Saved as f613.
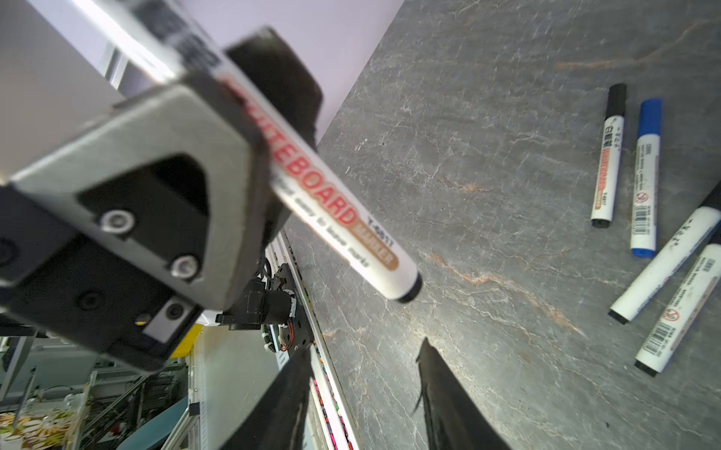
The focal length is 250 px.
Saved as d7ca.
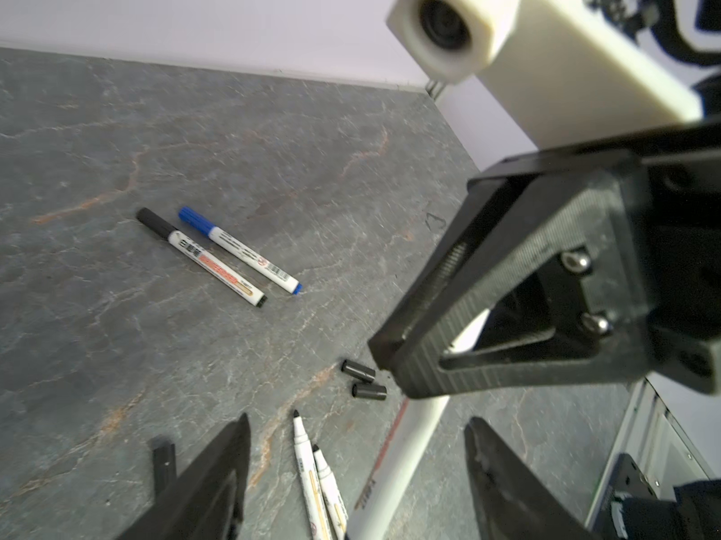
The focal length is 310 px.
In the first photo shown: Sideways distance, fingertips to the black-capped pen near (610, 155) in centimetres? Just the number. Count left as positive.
-23.6
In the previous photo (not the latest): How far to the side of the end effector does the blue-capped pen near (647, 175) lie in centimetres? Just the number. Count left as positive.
-24.8
